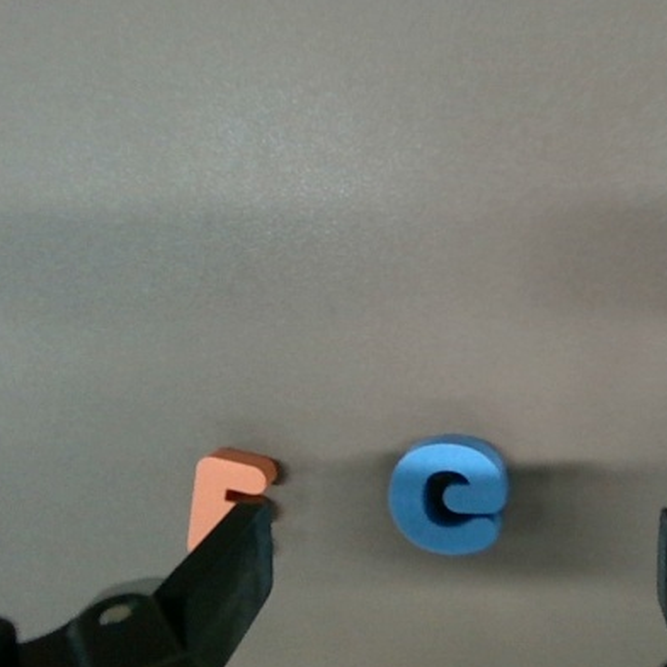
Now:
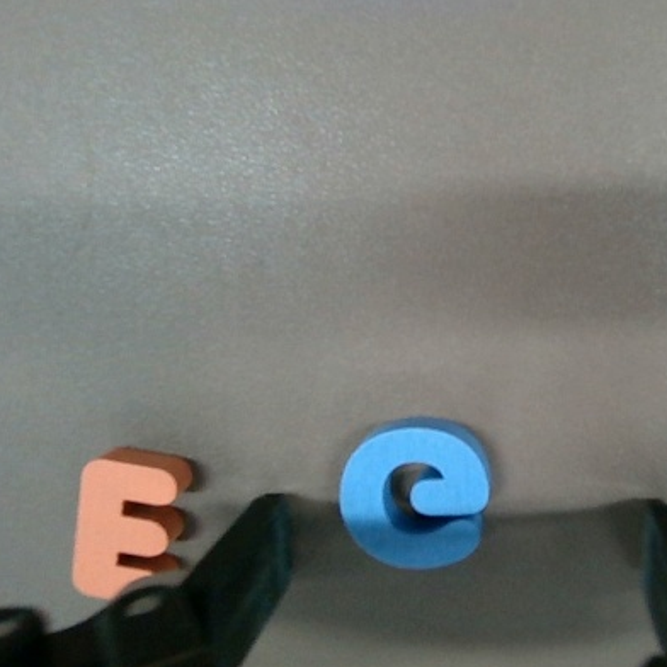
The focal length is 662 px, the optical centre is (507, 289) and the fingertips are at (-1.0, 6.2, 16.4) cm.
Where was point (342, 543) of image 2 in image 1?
[392, 528]
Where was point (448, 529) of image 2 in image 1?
[473, 524]
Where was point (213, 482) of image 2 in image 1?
[292, 478]
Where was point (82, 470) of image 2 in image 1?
[196, 464]
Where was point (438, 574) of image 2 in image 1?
[466, 556]
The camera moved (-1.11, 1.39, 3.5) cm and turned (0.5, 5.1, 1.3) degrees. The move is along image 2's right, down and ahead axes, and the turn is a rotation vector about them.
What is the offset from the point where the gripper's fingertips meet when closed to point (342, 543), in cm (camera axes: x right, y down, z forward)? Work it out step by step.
Match in image 1: (392, 528)
Lens distortion: small
Corrected for the turn = (392, 528) rotated by (-0.5, -5.1, -1.3) degrees = (335, 543)
Disparity in x = 335 - 342 = -7 px, too small to triangulate
Depth ≈ 14.9 cm
Right of the camera = (x - centre x) · depth / focal length = (342 - 507) · 14.9 / 662 = -3.7 cm
Down from the camera = (y - centre y) · depth / focal length = (543 - 289) · 14.9 / 662 = 5.7 cm
From the fingertips = (right, down, depth) - fingertips = (-3.7, 5.7, 14.9) - (-1.0, 6.2, 16.4) = (-2.7, -0.5, -1.5) cm
Between the fingers? maybe
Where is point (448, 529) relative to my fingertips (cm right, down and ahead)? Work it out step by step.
Match in image 1: (473, 524)
Lens distortion: small
Corrected for the turn = (473, 524) rotated by (-0.5, -5.1, -1.3) degrees = (419, 534)
Disparity in x = 419 - 448 = -29 px
Pixels from centre = 419 - 507 = -88 px
Depth = (focal length · move right - pixels from centre · move ahead) / disparity = (662 · (-1.11) - (-88) · 3.5) / (-29) = (-734.82 - (-308)) / (-29) = -426.82 / (-29) = 14.7 cm
Right of the camera = (x - centre x) · depth / focal length = (448 - 507) · 14.7 / 662 = -1.3 cm
Down from the camera = (y - centre y) · depth / focal length = (529 - 289) · 14.7 / 662 = 5.3 cm
From the fingertips = (right, down, depth) - fingertips = (-1.3, 5.3, 14.7) - (-1.0, 6.2, 16.4) = (-0.3, -0.9, -1.7) cm
Between the fingers? maybe
